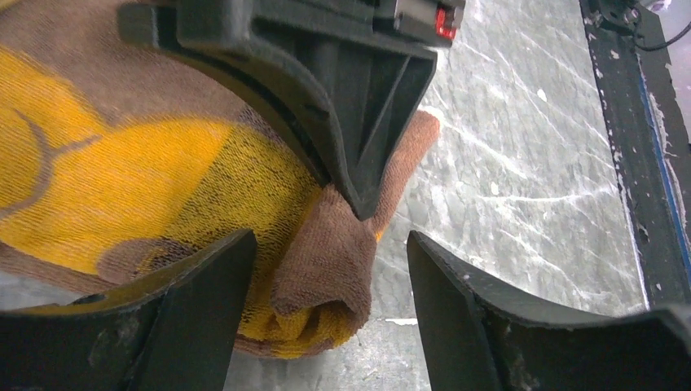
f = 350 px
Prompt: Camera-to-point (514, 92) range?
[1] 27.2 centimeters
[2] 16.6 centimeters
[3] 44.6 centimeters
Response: [1]

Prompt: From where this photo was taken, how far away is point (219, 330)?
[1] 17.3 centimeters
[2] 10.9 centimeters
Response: [2]

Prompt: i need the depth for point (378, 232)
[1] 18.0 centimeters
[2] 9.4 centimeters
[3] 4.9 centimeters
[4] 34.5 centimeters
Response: [1]

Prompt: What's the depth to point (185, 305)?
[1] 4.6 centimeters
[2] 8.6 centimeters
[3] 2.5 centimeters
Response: [2]

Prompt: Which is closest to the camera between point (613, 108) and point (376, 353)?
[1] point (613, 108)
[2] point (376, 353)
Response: [2]

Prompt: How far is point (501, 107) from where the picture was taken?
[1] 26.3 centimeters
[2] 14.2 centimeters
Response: [1]

